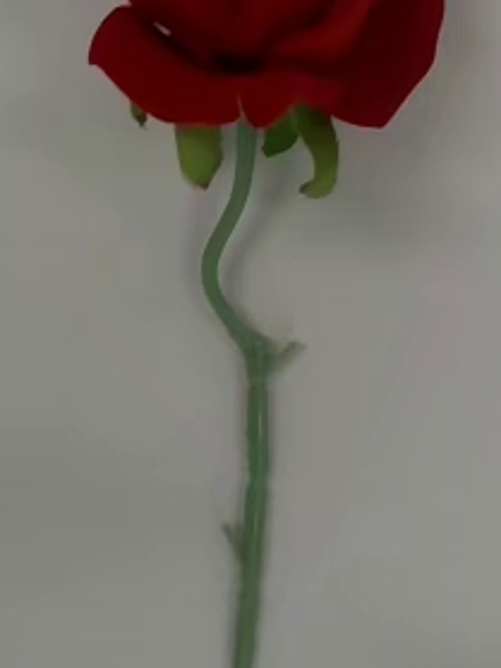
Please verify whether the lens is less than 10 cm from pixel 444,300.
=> no
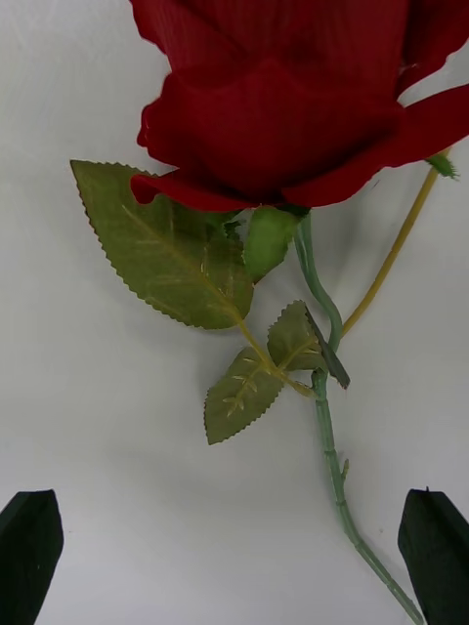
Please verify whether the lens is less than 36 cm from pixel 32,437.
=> yes
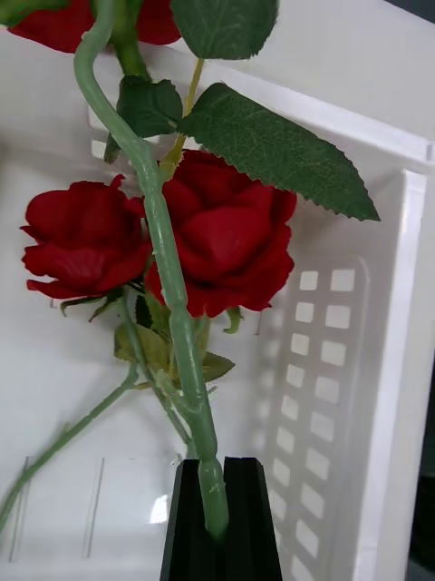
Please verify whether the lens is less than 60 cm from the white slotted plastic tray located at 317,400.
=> yes
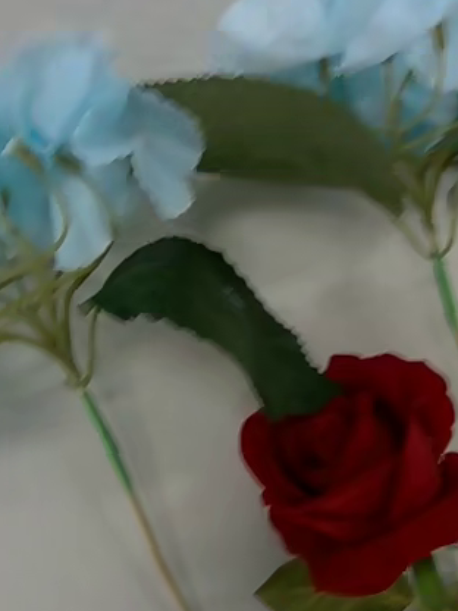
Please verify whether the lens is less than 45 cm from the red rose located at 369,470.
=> yes
